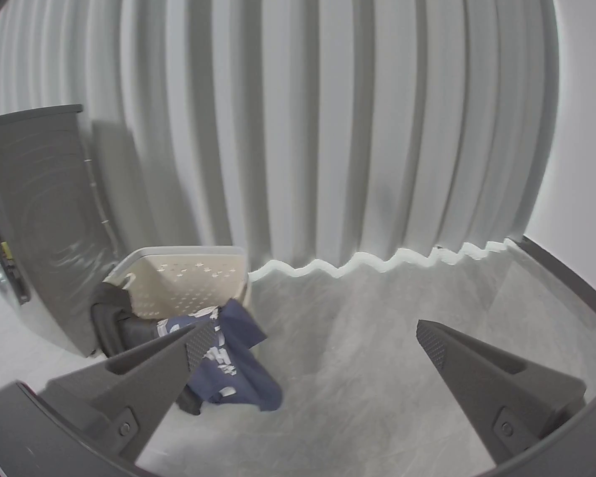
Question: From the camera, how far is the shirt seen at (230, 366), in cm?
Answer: 38.2

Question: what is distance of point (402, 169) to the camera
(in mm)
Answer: 782

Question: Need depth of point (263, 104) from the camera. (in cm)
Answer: 71.4

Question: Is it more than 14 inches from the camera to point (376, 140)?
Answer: yes

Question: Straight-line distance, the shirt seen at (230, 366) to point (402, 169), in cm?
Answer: 85.1

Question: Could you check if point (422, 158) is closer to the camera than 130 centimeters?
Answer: yes

